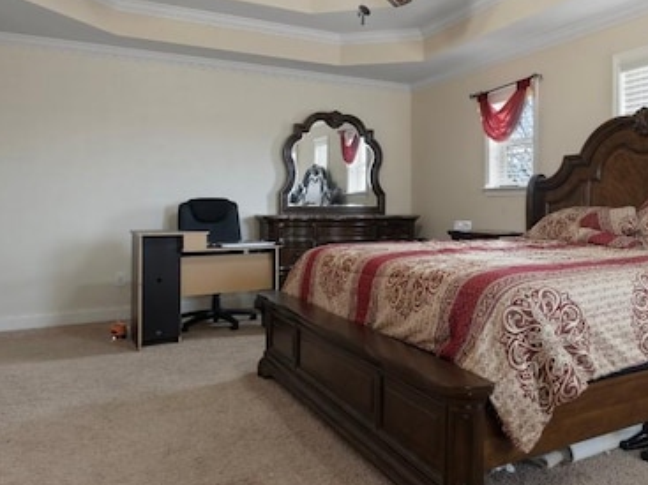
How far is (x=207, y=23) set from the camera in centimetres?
527

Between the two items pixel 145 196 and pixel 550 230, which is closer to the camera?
pixel 550 230

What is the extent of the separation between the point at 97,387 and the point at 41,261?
2213 mm

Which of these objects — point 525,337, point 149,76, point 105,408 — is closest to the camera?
point 525,337

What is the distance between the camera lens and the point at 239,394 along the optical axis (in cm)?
345

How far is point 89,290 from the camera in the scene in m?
5.63

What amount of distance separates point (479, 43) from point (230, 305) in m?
3.55

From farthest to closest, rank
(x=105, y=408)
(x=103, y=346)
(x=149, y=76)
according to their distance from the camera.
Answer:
(x=149, y=76)
(x=103, y=346)
(x=105, y=408)

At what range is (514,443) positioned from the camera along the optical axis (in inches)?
73.9

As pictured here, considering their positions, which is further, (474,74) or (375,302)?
(474,74)

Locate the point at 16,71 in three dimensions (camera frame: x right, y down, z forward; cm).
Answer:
(-265, -152, 525)

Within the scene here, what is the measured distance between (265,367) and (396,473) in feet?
5.41

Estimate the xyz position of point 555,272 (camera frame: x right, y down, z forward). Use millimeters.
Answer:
(946, 123, 2211)

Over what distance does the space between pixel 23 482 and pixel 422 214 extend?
188 inches

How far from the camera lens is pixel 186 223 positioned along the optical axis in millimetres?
5444

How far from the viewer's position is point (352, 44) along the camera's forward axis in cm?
570

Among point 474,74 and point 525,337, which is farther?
point 474,74

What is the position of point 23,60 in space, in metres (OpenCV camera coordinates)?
(-2.60, -1.62, 5.26)

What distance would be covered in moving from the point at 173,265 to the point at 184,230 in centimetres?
81

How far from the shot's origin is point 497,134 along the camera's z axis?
200 inches

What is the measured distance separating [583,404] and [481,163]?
373cm

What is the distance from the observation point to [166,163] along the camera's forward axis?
5716mm

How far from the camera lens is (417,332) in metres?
2.30
